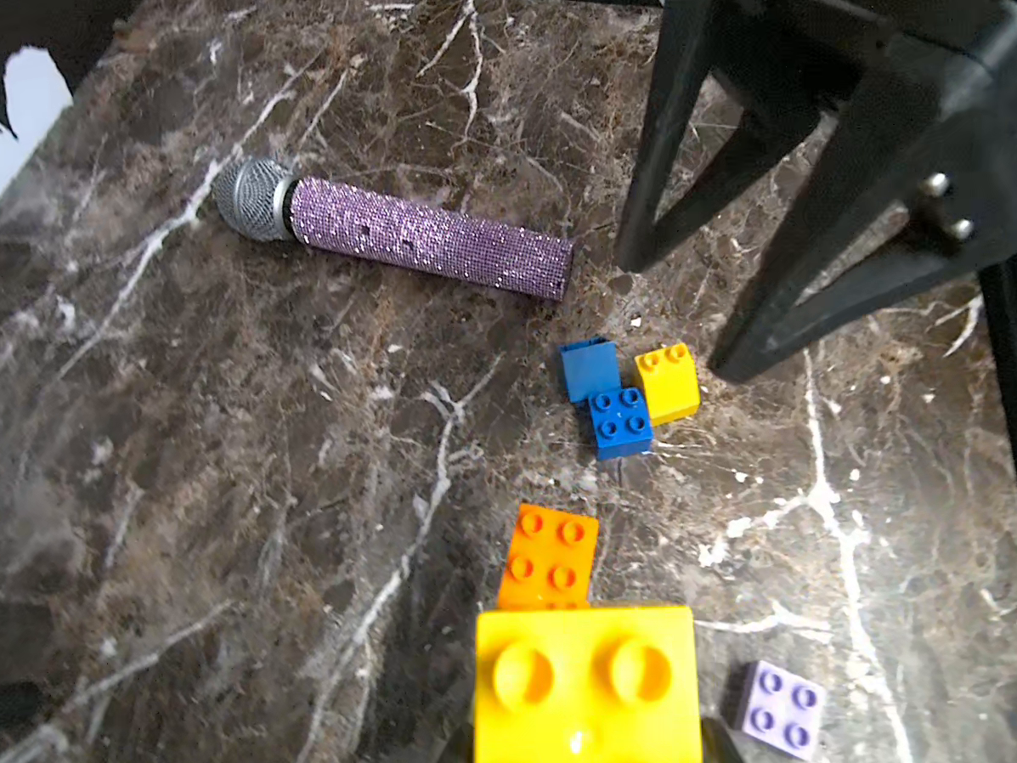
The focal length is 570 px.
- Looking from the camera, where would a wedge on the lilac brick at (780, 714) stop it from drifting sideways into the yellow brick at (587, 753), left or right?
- left
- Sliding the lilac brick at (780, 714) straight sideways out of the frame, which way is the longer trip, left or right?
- left
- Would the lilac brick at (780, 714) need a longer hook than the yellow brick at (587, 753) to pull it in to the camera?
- yes
